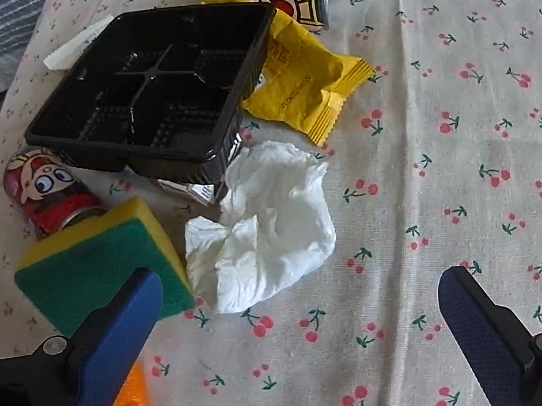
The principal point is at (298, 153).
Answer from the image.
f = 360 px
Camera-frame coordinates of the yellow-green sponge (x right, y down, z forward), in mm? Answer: (-93, 41, 138)
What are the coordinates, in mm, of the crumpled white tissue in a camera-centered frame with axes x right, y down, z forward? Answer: (-16, 28, 176)
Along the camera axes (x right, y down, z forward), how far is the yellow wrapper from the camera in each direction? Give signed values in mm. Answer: (2, -51, 199)
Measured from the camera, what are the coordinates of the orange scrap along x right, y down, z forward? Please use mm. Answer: (-93, 125, 150)
